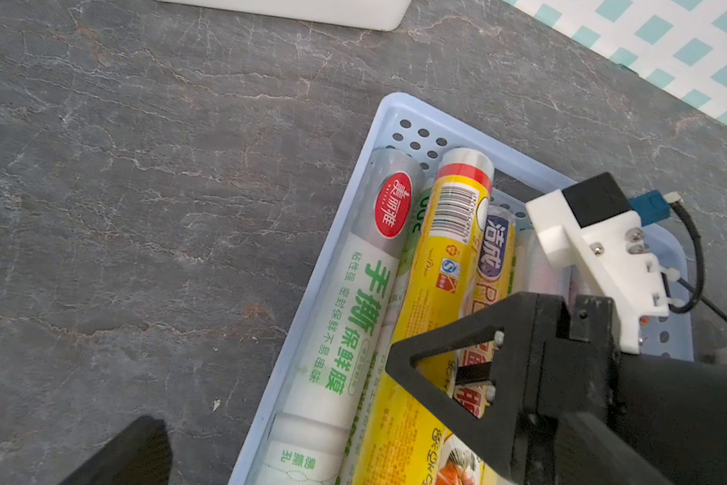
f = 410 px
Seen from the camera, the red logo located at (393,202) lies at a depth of 29 cm.
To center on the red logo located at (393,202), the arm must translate right.
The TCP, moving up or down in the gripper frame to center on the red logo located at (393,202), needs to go 4 cm down.
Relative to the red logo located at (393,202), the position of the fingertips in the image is lower.
